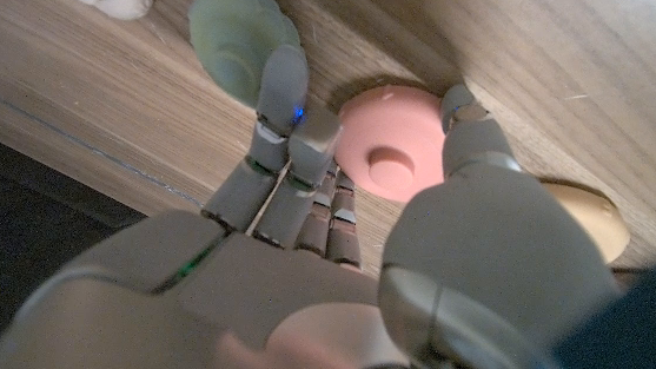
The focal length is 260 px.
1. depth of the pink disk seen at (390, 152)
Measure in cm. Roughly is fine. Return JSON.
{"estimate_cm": 14}
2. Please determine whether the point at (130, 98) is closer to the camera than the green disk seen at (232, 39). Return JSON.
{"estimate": false}
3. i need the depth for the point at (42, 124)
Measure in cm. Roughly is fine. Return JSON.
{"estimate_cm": 37}
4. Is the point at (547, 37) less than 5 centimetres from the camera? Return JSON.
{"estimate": false}
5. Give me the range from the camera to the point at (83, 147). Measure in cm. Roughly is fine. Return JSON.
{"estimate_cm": 39}
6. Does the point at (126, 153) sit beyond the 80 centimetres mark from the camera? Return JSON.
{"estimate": false}
